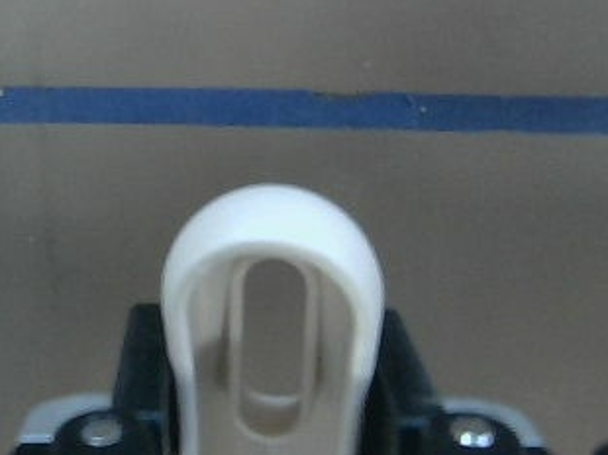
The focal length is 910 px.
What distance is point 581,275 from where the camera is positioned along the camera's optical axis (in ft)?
0.80

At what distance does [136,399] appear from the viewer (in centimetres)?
12.1

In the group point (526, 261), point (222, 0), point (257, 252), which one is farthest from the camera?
point (526, 261)

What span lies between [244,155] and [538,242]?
7.8cm

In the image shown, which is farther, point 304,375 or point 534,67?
point 534,67

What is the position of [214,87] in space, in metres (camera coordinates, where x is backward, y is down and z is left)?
(-0.228, -0.036, 0.023)

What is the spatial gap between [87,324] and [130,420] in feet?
0.47

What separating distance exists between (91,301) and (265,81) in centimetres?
7.7

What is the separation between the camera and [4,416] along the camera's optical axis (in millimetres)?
256

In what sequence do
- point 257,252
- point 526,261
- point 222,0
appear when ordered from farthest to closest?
point 526,261 → point 222,0 → point 257,252

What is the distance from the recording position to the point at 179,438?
0.454 ft

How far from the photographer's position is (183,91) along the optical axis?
0.23 meters

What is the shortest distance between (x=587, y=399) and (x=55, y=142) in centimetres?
15.6

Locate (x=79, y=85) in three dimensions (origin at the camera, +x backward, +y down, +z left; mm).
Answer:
(-227, -36, 58)

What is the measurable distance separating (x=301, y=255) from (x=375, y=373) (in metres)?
0.02

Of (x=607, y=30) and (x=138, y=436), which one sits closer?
(x=138, y=436)

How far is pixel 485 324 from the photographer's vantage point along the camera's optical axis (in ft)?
0.82

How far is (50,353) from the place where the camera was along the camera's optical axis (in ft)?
0.82

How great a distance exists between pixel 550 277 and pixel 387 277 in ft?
0.14

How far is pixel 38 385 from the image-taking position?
253 mm

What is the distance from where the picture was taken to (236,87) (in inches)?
8.96

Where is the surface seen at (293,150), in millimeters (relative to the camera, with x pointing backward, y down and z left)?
(-233, -20, 3)
